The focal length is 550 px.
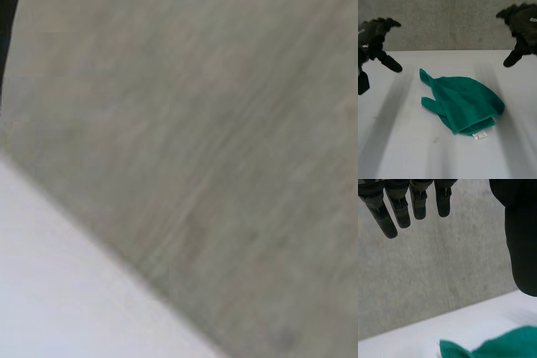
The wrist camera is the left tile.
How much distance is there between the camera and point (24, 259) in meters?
0.71

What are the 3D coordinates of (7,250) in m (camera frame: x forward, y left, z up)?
(0.707, 0.204, -0.086)

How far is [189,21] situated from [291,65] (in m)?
0.16

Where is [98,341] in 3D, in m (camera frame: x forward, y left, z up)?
(0.647, 0.087, -0.181)

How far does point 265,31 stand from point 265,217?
24.4cm

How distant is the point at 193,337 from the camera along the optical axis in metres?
0.74

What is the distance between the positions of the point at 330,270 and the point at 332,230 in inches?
1.97

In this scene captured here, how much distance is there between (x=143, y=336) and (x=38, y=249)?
6.88 inches

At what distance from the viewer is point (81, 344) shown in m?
0.63

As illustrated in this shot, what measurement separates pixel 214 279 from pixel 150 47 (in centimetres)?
33.3

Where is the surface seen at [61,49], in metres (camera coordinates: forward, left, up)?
(0.843, 0.172, 0.195)

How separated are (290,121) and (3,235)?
1.268 feet

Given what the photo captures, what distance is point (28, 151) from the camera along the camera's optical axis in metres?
0.87

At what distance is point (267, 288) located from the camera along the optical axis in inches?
27.94

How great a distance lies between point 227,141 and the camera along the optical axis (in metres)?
0.73

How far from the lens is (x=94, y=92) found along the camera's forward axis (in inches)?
32.25

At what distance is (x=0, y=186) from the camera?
810 mm

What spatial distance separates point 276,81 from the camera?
2.304 feet
